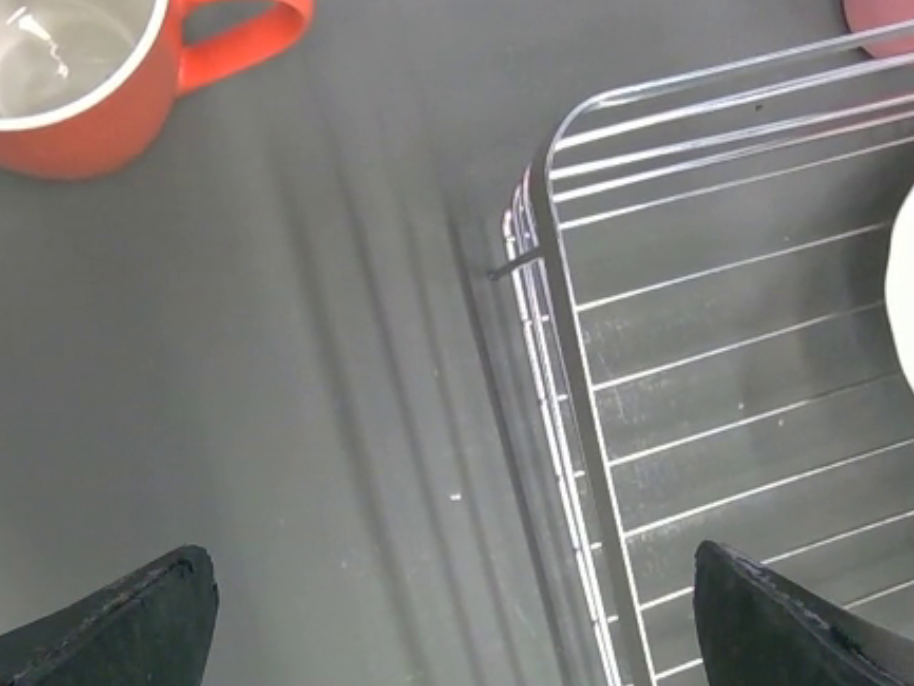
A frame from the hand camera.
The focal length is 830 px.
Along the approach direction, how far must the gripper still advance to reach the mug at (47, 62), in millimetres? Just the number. 197
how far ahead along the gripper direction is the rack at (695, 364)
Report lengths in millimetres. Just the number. 172
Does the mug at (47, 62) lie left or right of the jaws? left
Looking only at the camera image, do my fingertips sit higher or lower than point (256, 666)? higher
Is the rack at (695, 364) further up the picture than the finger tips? yes
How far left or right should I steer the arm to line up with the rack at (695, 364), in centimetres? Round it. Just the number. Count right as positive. 10
